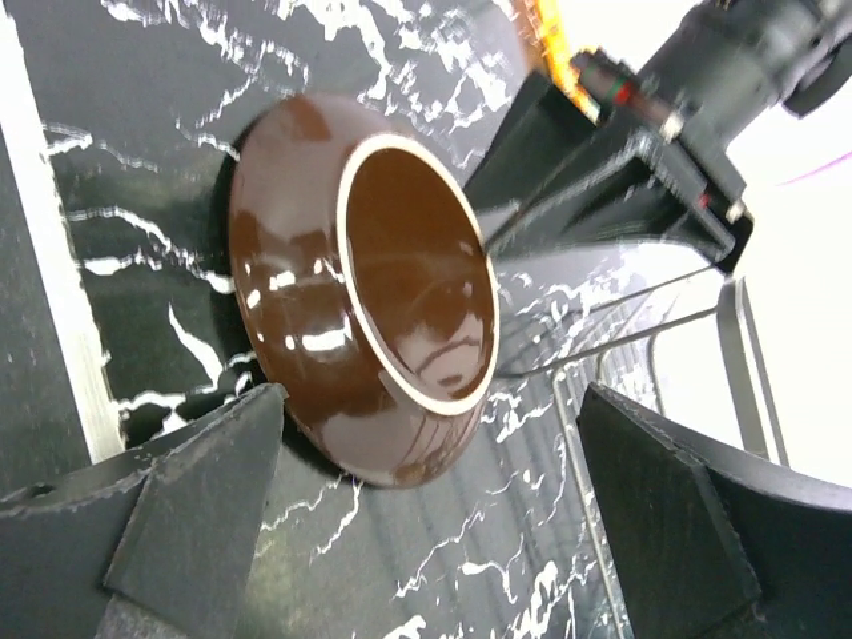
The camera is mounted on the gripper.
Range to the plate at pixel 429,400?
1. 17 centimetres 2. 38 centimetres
1
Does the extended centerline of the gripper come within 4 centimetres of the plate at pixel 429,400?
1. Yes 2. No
1
